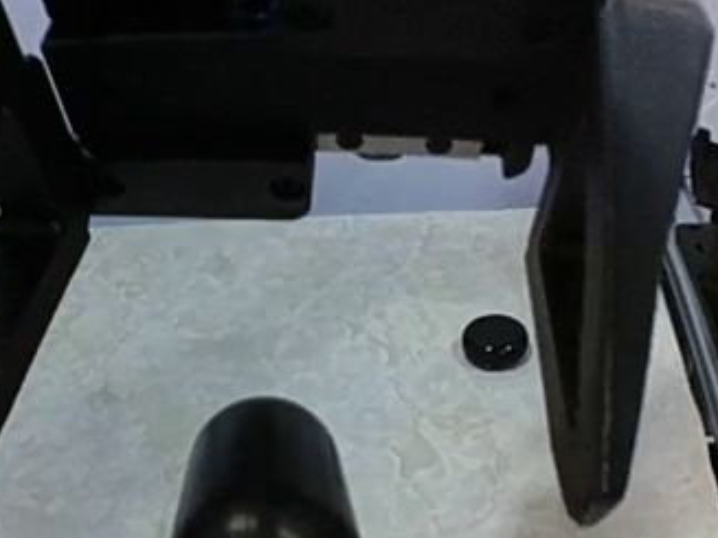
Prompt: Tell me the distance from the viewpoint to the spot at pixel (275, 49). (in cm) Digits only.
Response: 13.6

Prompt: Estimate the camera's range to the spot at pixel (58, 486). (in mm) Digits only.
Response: 469

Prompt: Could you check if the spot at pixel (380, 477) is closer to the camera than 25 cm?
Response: no

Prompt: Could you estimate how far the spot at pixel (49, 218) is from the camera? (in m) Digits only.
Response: 0.142

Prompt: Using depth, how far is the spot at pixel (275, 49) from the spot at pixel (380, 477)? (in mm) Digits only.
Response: 364

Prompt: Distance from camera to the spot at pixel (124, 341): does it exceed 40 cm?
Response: yes

